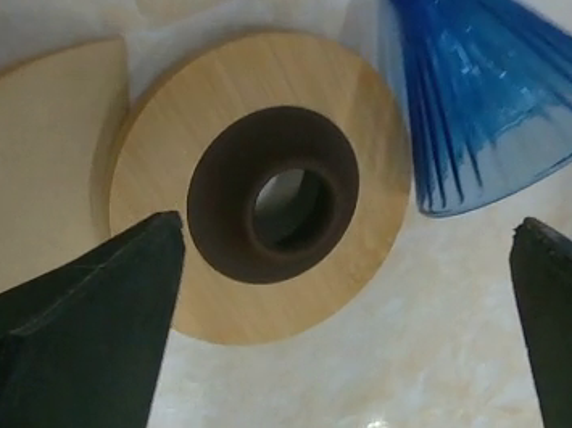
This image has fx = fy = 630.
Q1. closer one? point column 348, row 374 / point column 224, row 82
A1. Looking at point column 348, row 374 and point column 224, row 82, the camera sits closer to point column 224, row 82.

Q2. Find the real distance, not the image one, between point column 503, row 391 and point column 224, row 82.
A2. Measured in 3D, the distance from point column 503, row 391 to point column 224, row 82 is 243mm.

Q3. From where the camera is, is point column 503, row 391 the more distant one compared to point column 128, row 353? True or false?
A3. True.

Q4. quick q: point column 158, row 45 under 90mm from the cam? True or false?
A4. False.

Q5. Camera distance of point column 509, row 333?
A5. In camera coordinates, point column 509, row 333 has a depth of 334mm.

